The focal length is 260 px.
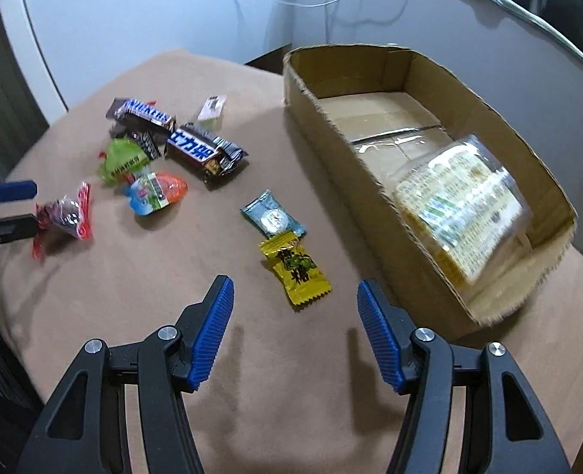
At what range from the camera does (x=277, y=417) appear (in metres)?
0.126

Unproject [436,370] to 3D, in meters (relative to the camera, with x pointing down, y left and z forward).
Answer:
(0.038, -0.040, 0.059)

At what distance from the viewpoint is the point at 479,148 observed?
0.159 meters

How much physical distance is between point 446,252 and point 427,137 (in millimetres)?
155

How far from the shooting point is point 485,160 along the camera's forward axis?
0.154m

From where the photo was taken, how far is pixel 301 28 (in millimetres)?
574

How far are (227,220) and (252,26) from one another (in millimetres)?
584

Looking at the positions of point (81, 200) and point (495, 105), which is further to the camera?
point (495, 105)

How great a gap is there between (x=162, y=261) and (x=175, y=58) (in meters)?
0.358

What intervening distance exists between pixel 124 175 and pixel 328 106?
20.6 centimetres

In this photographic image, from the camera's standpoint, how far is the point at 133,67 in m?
0.336

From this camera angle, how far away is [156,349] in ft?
0.220

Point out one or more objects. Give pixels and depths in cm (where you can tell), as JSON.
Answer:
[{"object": "teal candy", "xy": [273, 214], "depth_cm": 18.5}, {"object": "cardboard box", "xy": [377, 175]}, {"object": "yellow candy", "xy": [296, 269], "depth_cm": 16.2}, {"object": "small white packet", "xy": [212, 107], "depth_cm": 23.1}]

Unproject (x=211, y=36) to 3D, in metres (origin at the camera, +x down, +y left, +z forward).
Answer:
(-0.426, 0.175, 0.426)

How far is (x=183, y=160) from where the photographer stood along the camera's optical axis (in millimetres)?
215

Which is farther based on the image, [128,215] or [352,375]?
[128,215]

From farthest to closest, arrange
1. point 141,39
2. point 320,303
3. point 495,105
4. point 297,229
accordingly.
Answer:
1. point 495,105
2. point 141,39
3. point 297,229
4. point 320,303

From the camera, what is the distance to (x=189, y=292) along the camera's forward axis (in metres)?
0.161
